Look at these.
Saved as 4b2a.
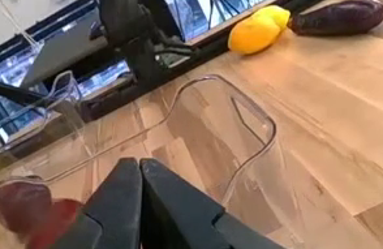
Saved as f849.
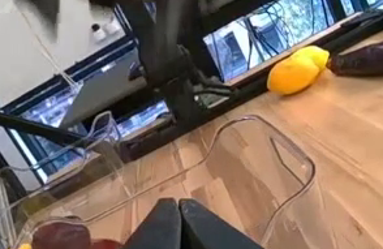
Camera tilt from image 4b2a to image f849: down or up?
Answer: Up.
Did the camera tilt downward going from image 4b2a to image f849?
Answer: No.
